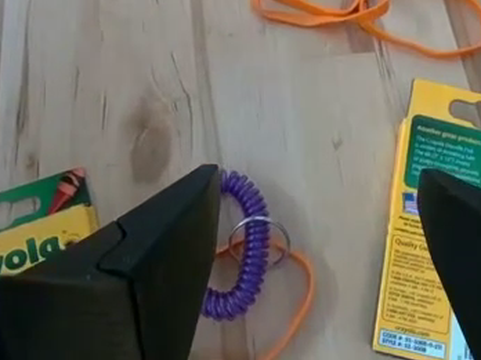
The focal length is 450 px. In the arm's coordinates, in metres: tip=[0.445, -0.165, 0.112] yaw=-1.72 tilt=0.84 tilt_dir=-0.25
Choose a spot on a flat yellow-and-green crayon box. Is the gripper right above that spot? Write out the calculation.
Flat yellow-and-green crayon box: pixel (419, 283)
Where the gripper would land: (282, 257)
Error right in the picture ≈ 0.054 m
Error up in the picture ≈ -0.011 m
Picture right, in the arm's axes = (cos(yaw), sin(yaw)) = (cos(-1.72), sin(-1.72)) = (-0.149, -0.989)
Picture up, in the arm's axes = (-sin(yaw), cos(yaw)) = (0.989, -0.149)
Move = error right × picture right + error up × picture up = 0.054 × (-0.149, -0.989) + (-0.011) × (0.989, -0.149) = (-0.019, -0.052) m
Target = tip + move = (0.445, -0.165) + (-0.019, -0.052) = (0.426, -0.217) m
Length of the move = √((-0.019)² + (-0.052)²) = 0.055 m
Lined up (within 0.02 m)? 0.055 ≥ 0.02, so no
